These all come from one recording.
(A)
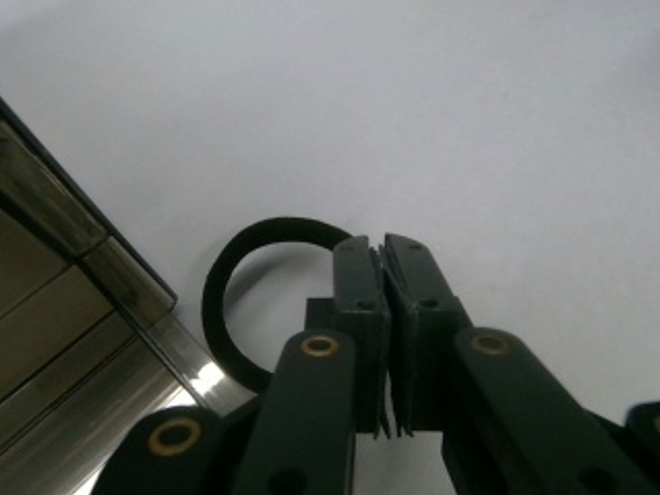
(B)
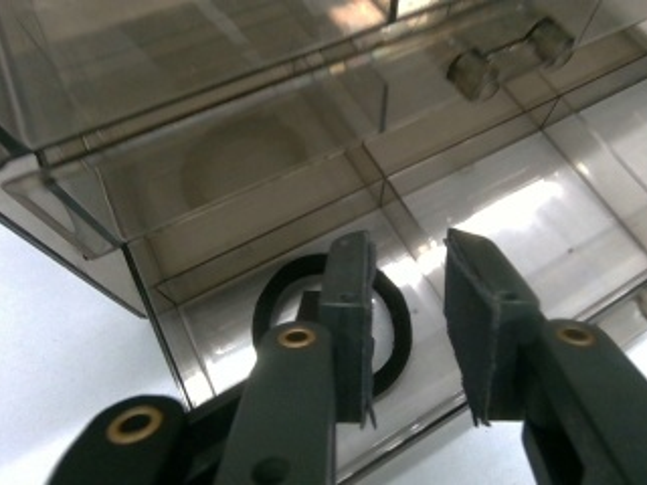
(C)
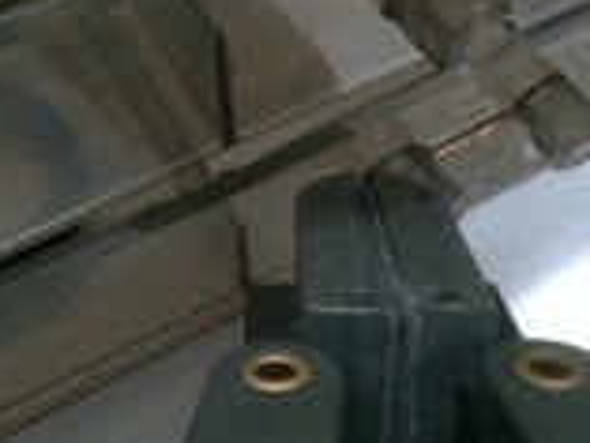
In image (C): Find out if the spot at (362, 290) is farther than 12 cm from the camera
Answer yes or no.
No
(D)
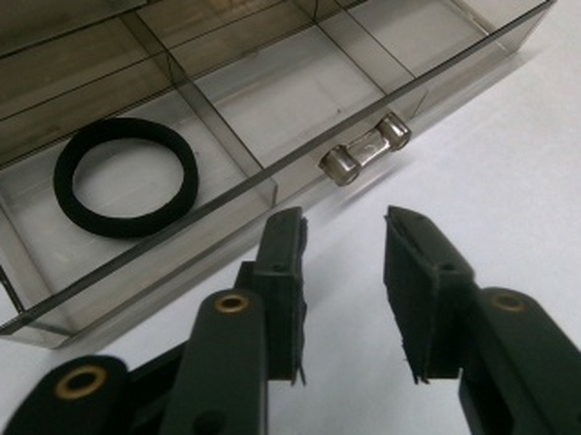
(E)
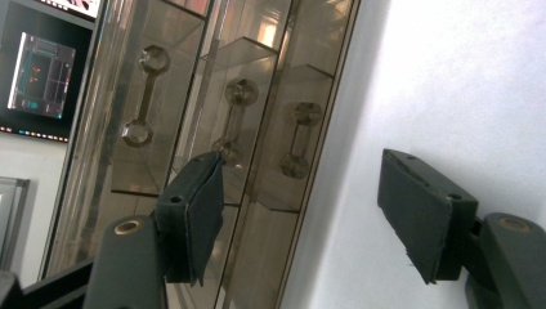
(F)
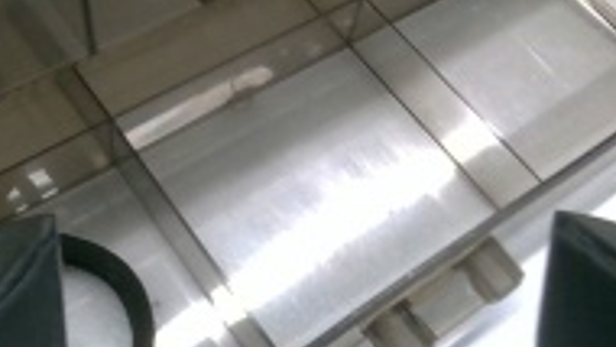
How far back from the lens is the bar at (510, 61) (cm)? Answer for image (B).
Approximately 11.1 cm
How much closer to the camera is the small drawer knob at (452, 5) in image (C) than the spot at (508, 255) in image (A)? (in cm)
4.9 cm
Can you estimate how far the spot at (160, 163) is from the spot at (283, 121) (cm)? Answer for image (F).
Approximately 3.4 cm
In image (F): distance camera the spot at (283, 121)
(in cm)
Approximately 18.2 cm
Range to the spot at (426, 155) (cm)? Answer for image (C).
Approximately 10.4 cm
